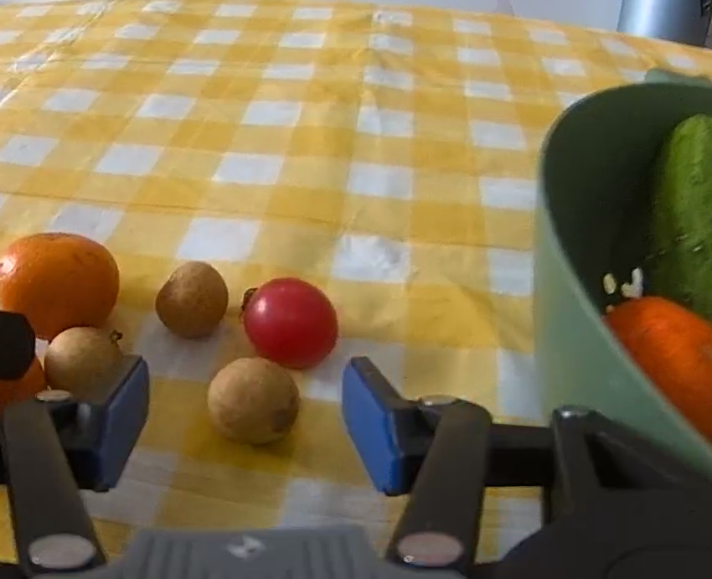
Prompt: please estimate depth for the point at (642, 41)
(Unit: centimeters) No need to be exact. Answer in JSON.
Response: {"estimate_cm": 47}

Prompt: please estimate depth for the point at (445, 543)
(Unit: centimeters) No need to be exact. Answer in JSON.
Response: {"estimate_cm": 6}

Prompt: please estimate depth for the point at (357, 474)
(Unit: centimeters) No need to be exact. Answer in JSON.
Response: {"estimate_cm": 18}

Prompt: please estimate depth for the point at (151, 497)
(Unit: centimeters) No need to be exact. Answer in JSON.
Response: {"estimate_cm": 17}

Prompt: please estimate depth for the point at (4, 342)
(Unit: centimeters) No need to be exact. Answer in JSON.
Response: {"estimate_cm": 14}

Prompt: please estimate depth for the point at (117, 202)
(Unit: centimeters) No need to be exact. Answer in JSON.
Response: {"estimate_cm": 27}

